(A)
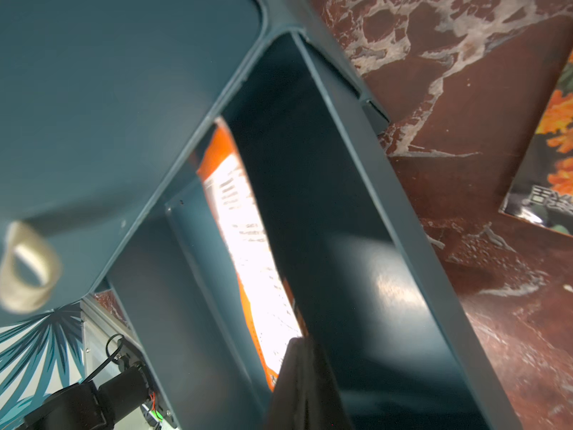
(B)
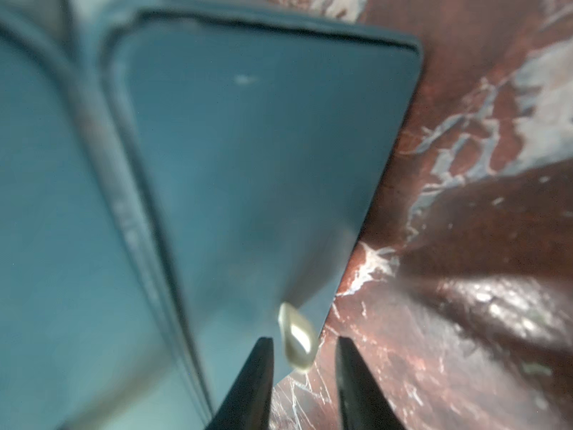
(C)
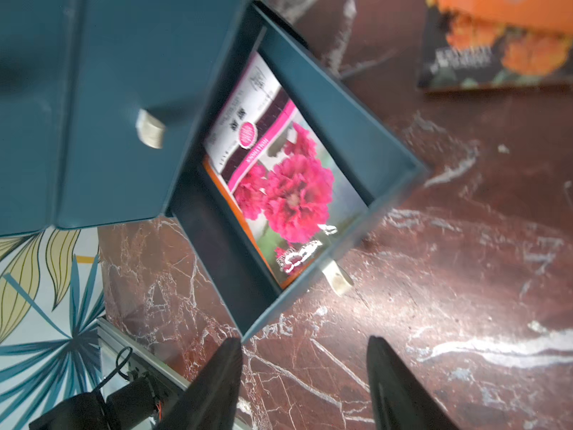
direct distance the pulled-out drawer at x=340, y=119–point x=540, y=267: 16.0 centimeters
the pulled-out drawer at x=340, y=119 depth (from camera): 19.6 centimeters
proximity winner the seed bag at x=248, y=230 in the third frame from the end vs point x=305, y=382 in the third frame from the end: point x=305, y=382 in the third frame from the end
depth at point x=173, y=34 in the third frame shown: 14.0 centimeters
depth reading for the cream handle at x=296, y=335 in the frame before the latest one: 9.5 centimeters
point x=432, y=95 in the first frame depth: 16.7 centimeters
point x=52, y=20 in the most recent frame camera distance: 10.9 centimeters
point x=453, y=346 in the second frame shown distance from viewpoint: 8.4 centimeters
